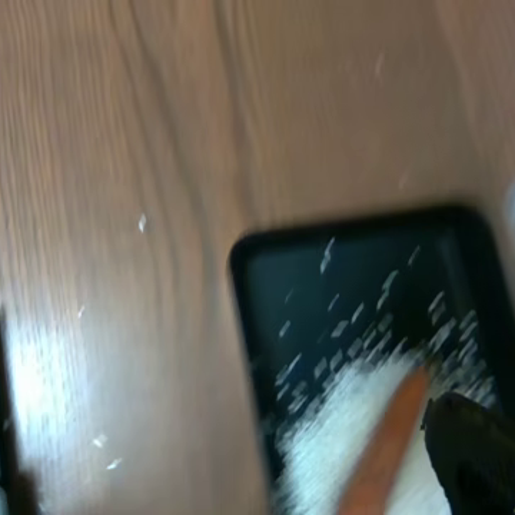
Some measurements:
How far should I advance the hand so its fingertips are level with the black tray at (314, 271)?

22.9 centimeters

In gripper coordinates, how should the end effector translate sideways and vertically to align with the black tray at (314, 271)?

right: 7.9 centimeters / down: 8.5 centimeters

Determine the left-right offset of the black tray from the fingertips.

right: 7.9 centimeters

